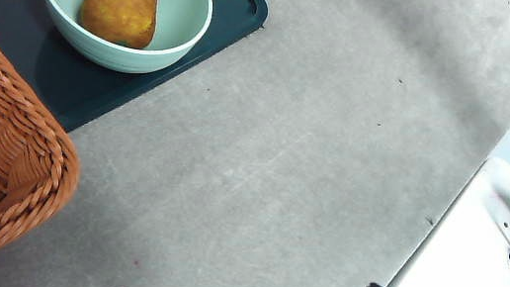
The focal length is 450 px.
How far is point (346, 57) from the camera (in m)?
0.470
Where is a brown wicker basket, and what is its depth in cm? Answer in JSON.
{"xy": [3, 167], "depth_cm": 27.8}
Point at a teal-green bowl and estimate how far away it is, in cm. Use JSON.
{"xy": [184, 4], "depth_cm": 35.7}
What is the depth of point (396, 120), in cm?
46.5
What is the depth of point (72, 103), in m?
0.328
